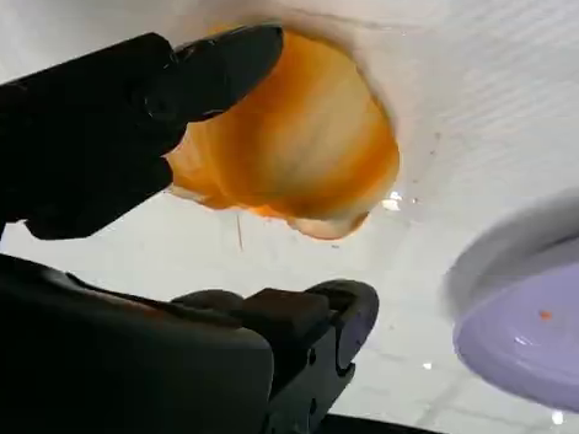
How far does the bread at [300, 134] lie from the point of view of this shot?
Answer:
Roughly 173 mm
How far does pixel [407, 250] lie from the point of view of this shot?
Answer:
Roughly 251 mm
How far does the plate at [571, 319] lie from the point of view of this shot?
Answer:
Roughly 259 mm
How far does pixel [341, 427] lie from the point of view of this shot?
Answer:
Roughly 686 mm
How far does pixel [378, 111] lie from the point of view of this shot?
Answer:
Roughly 181 mm
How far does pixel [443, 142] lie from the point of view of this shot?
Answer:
Roughly 191 mm
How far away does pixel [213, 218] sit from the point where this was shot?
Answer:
Roughly 269 mm
